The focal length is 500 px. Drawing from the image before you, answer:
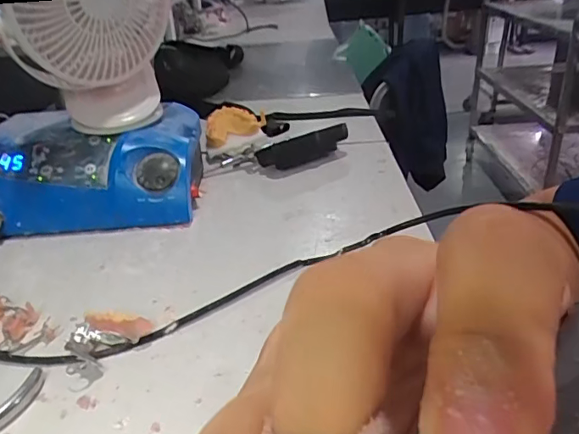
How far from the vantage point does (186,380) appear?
1.008ft

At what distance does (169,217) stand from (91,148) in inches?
4.20

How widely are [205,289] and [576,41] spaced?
2.139m

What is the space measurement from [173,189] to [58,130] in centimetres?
14.8

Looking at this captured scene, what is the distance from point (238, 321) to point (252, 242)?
0.397ft

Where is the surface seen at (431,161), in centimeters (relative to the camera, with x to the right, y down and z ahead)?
(30.2, -11.8, 105.4)

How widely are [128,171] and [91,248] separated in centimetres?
8.3

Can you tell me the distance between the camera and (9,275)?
16.86 inches

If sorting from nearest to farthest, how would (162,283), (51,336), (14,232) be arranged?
(51,336)
(162,283)
(14,232)

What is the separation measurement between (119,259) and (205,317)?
0.128 metres

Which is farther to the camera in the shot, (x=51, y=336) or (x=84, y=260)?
(x=84, y=260)

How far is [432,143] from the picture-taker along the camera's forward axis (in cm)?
101.4

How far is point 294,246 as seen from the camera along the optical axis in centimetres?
44.4

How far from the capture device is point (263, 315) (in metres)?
0.357

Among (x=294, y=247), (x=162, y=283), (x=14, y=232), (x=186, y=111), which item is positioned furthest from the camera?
(x=186, y=111)

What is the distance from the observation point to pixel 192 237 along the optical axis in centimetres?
47.2

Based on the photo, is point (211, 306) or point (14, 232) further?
point (14, 232)

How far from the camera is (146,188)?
0.478 meters

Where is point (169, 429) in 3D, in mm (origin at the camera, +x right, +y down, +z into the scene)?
(-67, 118, 273)

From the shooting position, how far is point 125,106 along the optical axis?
538 millimetres

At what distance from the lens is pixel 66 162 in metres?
0.489

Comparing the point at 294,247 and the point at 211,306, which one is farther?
the point at 294,247

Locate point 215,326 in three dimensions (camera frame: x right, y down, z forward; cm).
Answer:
(-5.2, 7.7, 34.6)
